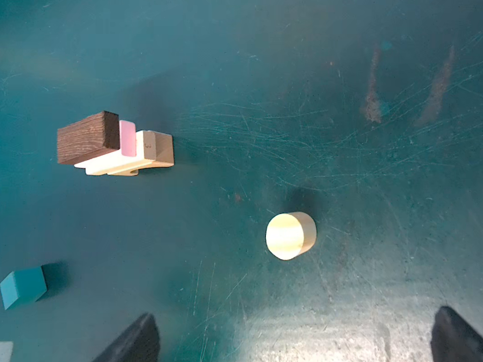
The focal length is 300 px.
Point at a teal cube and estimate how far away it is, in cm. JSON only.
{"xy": [22, 287], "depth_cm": 34.4}
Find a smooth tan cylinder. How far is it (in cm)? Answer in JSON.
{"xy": [291, 231], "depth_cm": 21.9}
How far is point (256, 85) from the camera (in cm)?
27.8
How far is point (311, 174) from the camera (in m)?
0.250
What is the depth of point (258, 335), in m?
0.254
